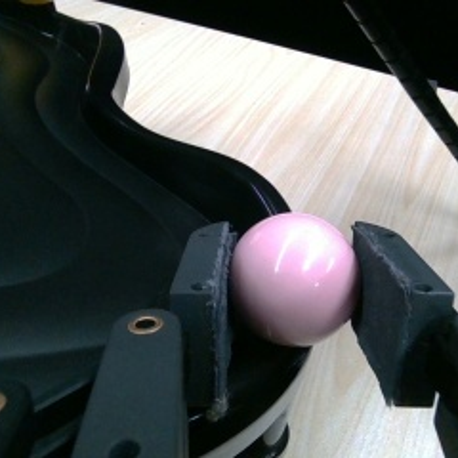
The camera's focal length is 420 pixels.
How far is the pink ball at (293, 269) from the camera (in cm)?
9.4
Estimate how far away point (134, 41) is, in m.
0.476
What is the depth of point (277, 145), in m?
0.354
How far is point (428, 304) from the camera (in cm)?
7.2
